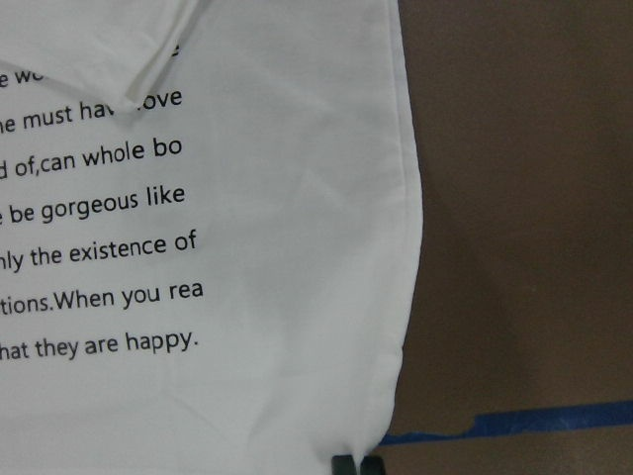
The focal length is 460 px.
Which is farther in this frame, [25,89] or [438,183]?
[25,89]

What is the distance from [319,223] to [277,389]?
7.8cm

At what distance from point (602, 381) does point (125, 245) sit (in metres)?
0.220

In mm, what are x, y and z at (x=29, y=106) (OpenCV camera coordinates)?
(-142, -64, 224)

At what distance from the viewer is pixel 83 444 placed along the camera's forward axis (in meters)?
0.223

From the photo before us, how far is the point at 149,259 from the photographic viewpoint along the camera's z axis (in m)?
0.216

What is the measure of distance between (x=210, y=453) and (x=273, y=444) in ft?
0.106

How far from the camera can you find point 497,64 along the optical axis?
7.66 inches

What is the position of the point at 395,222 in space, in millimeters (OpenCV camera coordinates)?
(34, -6, 200)

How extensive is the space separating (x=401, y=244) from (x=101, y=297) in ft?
0.474

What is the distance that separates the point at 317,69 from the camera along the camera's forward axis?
20.3 centimetres

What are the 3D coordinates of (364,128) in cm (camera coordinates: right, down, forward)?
(2.0, -4.7, 20.1)

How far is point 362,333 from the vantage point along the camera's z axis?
7.71 inches

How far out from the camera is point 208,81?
0.211 m

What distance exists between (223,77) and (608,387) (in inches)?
8.46

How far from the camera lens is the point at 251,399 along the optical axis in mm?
210

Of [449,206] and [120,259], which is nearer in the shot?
[449,206]

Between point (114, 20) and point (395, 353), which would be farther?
point (114, 20)

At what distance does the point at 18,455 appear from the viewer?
0.228m

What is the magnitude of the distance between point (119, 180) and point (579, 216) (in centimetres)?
20.6

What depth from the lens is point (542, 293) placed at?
194 millimetres
